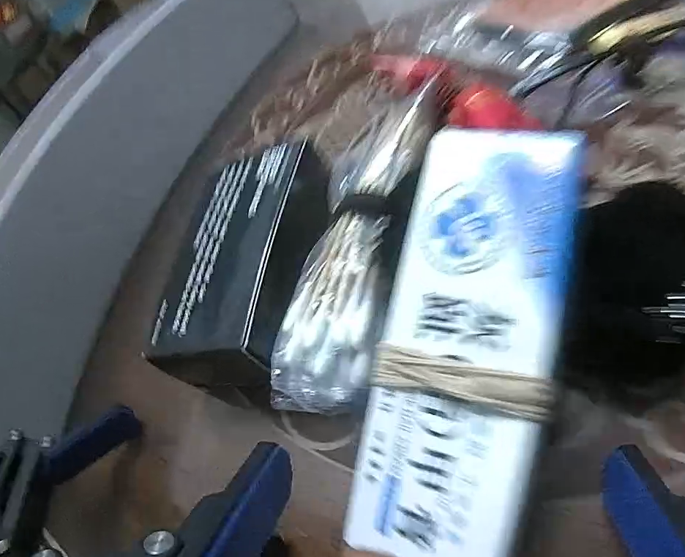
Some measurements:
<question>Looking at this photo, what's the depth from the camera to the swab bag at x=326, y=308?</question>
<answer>Roughly 139mm</answer>
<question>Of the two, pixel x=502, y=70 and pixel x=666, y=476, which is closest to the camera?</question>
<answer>Pixel x=666, y=476</answer>
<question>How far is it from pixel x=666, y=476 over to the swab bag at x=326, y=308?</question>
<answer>Roughly 115mm</answer>
